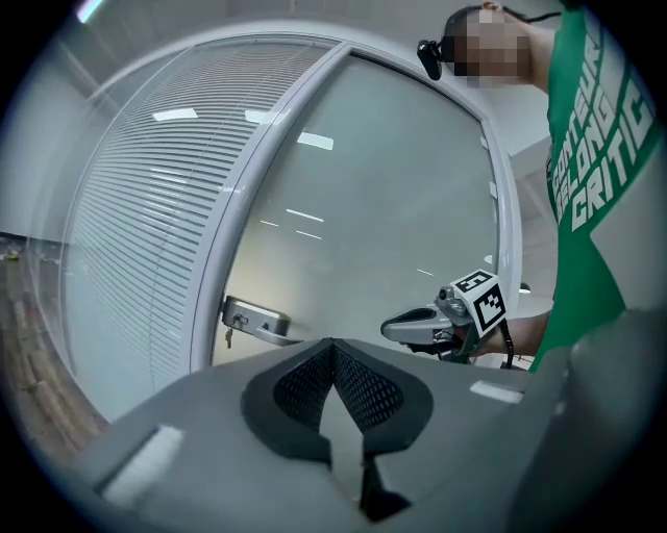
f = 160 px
Q1. Please estimate how far the surface at 433,156 lies from the handle near 255,322.
A1. around 74.6 cm

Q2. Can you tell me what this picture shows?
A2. A wide-angle view from a gripper shows a person in a green and white shirt holding another gripper device near a frosted glass door, beside a panel with blinds.

Q3. Find the depth of the surface at 433,156.
A3. around 43.3 cm

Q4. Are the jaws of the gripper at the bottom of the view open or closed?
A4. The gripper's jaws look closed, with their tips touching.

Q5. please estimate depth for the handle near 255,322
A5. around 33.9 cm

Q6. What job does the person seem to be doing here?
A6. Probably opening or closing a door

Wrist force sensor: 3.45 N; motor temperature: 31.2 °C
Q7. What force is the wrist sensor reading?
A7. 3.45 N

